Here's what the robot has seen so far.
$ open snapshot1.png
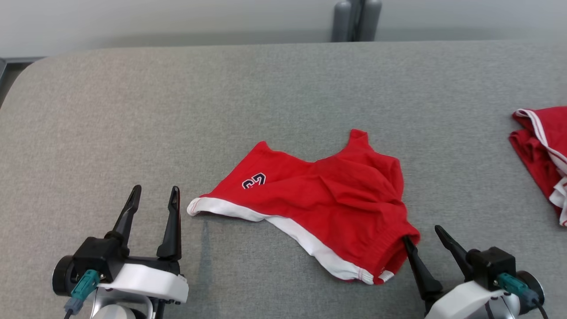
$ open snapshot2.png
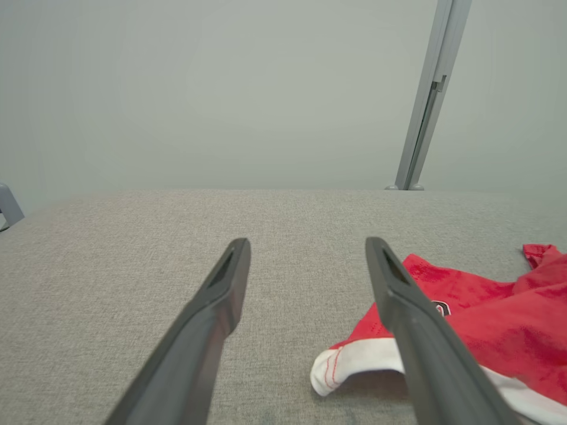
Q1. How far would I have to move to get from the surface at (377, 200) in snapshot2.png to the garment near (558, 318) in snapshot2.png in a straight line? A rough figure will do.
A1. 0.24 meters.

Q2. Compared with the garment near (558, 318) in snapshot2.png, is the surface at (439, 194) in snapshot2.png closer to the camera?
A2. Nope.

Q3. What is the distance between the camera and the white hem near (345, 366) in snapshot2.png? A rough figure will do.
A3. 0.16 meters.

